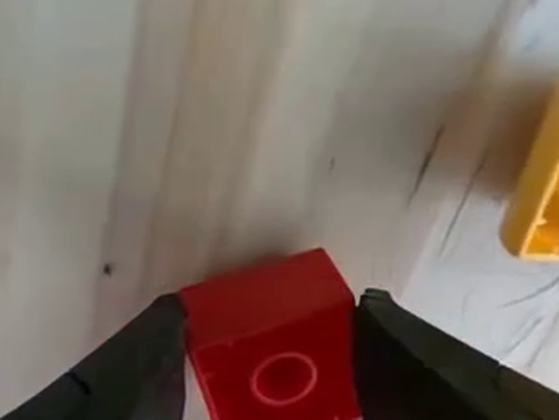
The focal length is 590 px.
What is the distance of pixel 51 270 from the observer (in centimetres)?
11.7

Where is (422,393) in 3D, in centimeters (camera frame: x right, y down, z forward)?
(1.8, 2.3, 7.6)

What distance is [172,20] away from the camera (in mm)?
102

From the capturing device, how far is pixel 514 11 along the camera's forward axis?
11.7cm

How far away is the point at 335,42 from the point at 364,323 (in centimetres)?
5.1

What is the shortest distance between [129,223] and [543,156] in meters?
0.08

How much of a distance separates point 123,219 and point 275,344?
0.130 ft

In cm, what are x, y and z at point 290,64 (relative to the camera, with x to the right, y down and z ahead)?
(0.2, -2.7, 11.0)

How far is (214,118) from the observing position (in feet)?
0.36

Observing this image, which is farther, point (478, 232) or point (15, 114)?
point (478, 232)

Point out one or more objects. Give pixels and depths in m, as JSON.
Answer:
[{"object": "red brick", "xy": [274, 353], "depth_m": 0.103}]

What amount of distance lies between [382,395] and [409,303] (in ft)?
0.18

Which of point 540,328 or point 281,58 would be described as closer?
point 281,58

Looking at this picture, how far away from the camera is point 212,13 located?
0.337ft

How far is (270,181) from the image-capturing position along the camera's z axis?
12.0 cm

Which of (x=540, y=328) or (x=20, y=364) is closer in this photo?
(x=20, y=364)

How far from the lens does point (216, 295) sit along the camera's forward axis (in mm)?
111

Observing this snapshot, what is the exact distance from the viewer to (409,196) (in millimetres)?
129
